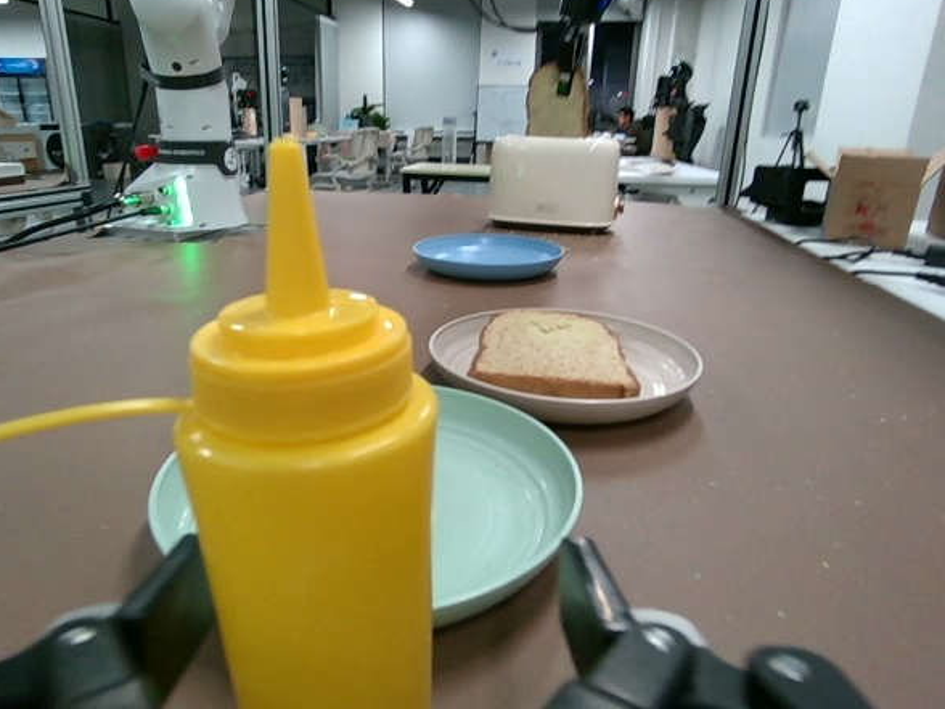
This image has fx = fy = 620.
Would carrying the bread slice at <532, 351> to the bottle at <304, 439> move it farther from the camera or closer to the camera?
A: farther
B: closer
B
Relative to the bottle at <304, 439>, tell me if the bread slice at <532, 351> is right or left in the image.
A: right
B: left
A
